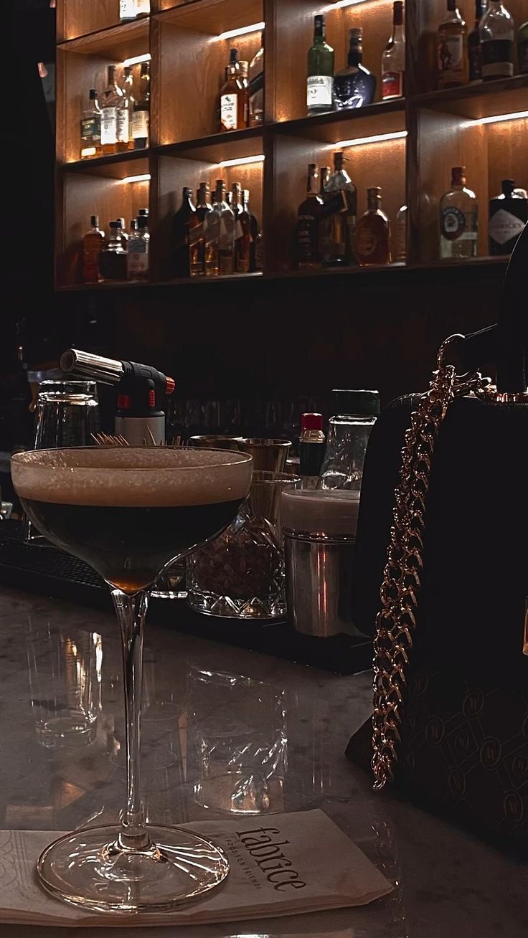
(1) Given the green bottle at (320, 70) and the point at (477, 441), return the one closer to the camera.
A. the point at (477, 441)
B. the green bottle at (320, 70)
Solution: A
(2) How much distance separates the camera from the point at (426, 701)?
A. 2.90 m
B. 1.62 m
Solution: B
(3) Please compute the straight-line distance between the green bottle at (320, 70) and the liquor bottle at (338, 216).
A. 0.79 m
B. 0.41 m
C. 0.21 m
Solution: B
